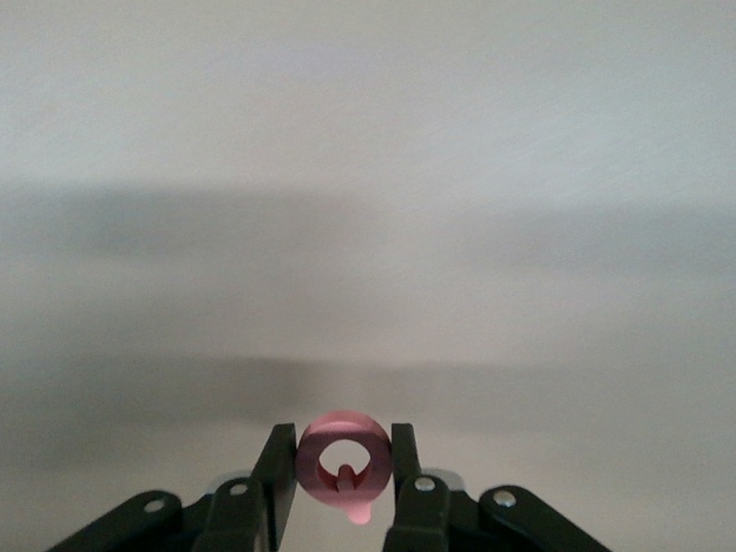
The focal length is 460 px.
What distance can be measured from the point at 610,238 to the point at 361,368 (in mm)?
134

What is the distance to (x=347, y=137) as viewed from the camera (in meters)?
0.20

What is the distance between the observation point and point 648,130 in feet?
0.67

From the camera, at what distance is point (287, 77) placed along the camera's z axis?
0.20 meters

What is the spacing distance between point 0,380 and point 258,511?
193mm

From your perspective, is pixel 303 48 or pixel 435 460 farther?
pixel 435 460

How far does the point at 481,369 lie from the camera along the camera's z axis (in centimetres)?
22.5

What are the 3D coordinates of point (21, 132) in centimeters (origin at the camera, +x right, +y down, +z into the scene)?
(-15.3, -6.3, 20.2)

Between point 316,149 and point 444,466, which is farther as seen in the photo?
point 444,466

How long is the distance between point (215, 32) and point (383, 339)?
0.15m

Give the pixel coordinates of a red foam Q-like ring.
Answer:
[345,462]

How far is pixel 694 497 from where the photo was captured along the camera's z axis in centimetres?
24.1

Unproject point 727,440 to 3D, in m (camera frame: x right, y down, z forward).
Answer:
(0.189, 0.086, 0.235)

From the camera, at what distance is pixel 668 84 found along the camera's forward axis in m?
0.20

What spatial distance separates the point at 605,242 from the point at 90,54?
0.805 feet

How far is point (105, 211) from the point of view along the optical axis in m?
0.21

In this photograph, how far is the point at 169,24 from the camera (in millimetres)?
194
